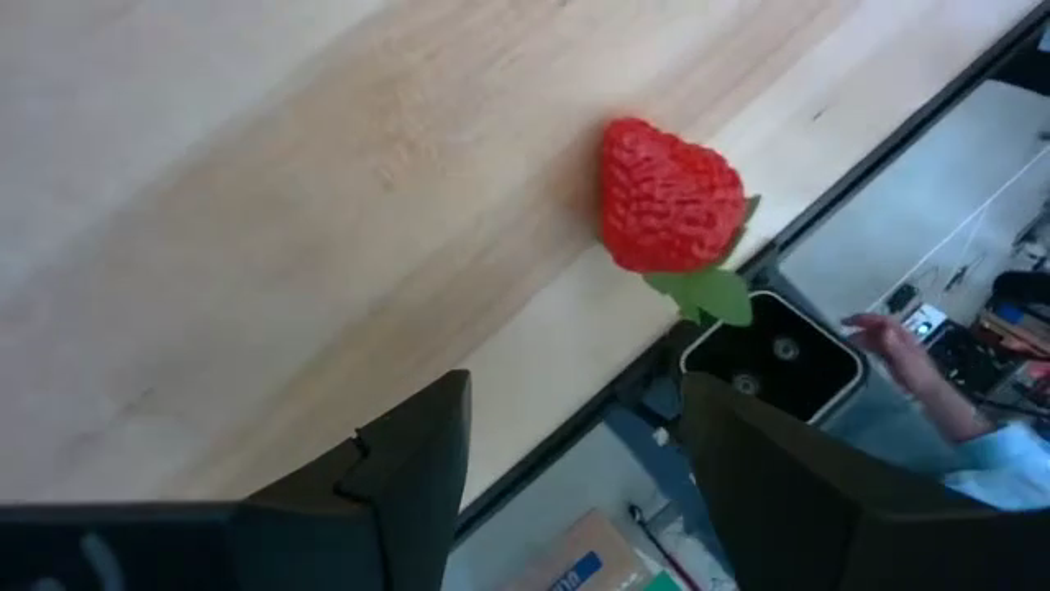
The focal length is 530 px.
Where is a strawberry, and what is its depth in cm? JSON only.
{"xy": [663, 196], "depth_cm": 11.1}
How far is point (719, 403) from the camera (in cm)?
8.9
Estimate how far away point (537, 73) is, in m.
0.100
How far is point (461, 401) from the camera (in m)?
0.093
